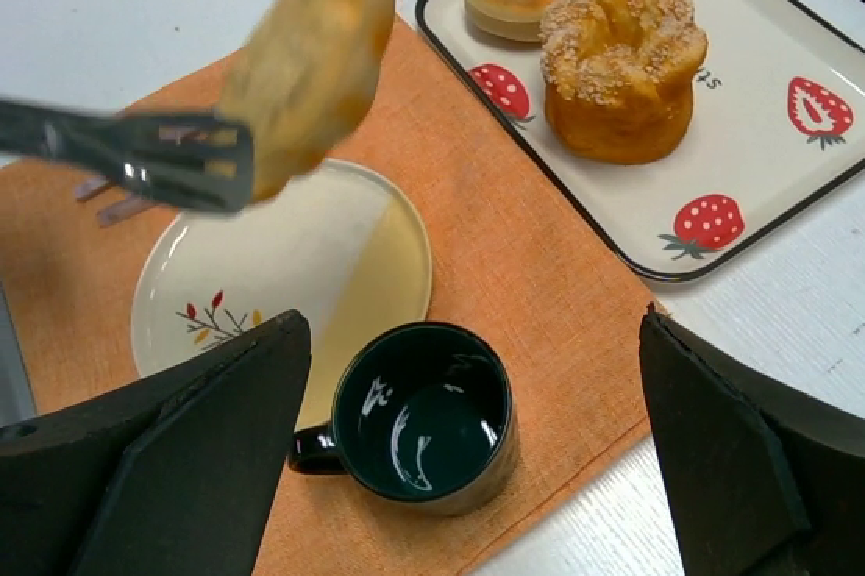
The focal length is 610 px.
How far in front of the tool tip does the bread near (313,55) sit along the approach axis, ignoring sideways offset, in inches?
6
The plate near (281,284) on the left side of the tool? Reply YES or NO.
YES.
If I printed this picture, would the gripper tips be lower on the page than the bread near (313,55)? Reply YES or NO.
YES.
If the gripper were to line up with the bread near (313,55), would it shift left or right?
left
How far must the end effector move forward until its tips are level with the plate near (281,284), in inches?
7
